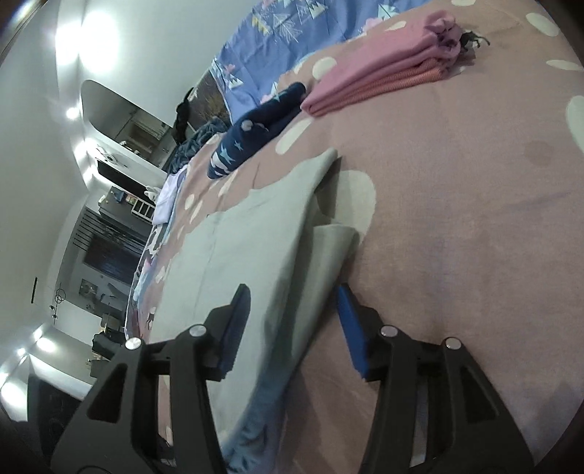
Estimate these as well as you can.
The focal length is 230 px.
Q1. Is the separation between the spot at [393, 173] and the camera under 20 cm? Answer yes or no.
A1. Yes.

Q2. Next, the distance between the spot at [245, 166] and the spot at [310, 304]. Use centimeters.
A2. It's about 31.3 cm.

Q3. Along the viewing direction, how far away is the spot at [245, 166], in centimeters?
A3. Around 37.3 cm.

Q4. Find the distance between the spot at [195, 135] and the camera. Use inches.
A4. 48.7 in.

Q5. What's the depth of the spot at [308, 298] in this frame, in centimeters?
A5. Around 11.9 cm.

